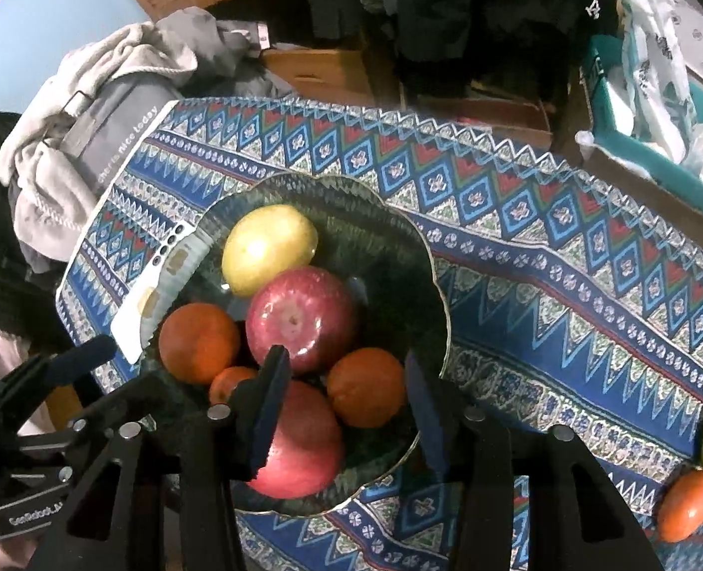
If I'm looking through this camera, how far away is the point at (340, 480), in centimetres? 14.4 centimetres
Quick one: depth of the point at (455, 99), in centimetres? 55.2 centimetres
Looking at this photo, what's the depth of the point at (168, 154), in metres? 0.338 metres
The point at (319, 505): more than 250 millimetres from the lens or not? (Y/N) N
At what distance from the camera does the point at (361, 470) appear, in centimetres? 14.5 centimetres
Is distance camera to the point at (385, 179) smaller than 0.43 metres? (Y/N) Y
